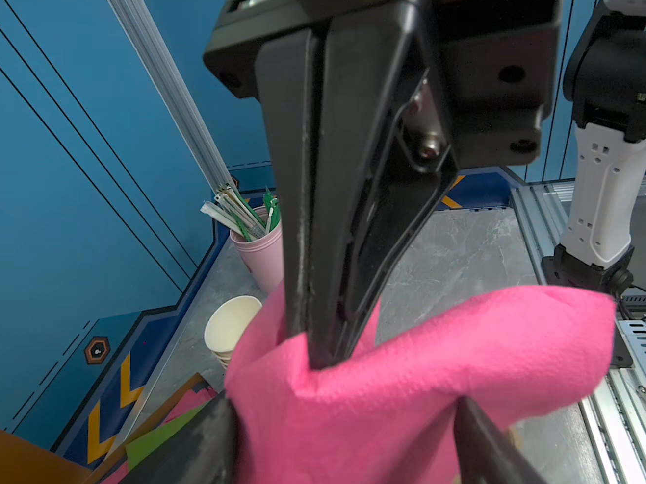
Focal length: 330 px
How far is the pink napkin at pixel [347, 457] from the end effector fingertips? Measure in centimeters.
Looks like 1.2 cm.
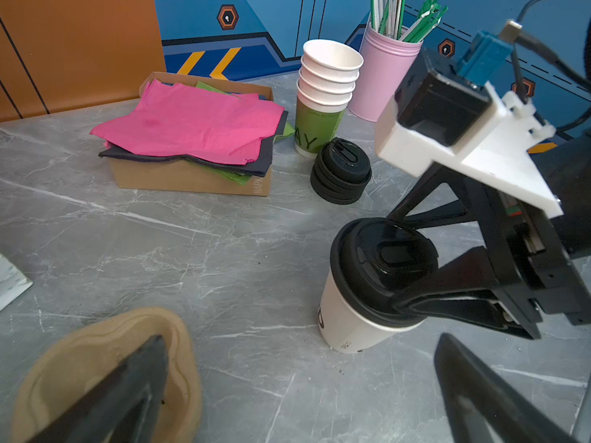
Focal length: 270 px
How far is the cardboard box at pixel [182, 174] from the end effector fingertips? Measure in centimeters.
Looks like 32.1 cm.
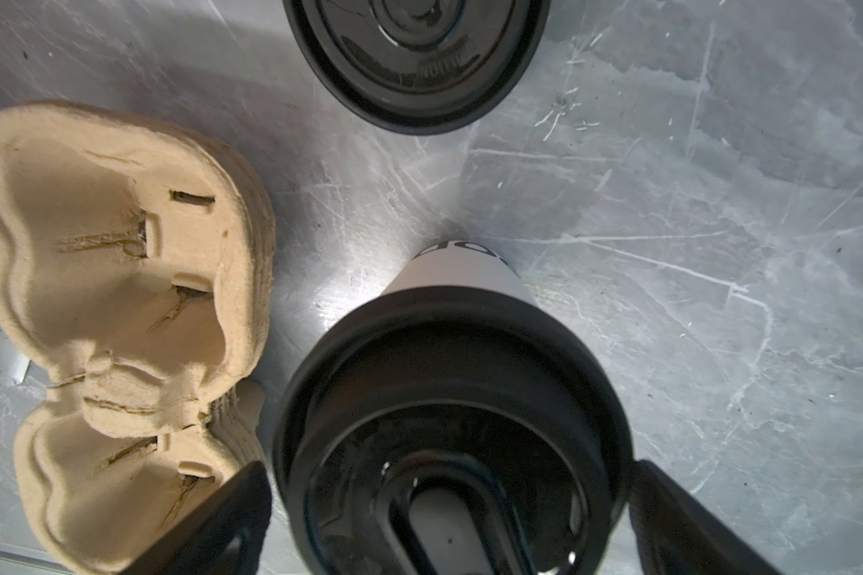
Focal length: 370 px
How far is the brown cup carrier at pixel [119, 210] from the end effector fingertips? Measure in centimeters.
Looks like 18.0 cm.
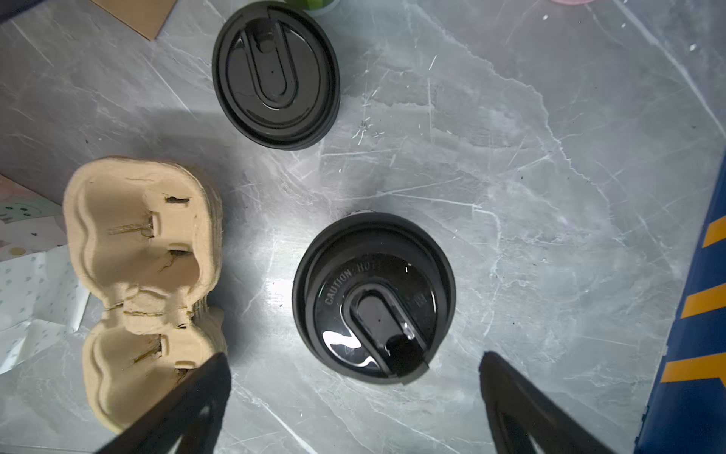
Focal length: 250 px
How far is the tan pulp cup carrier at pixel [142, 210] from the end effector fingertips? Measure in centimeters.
Looks like 22.8 cm.
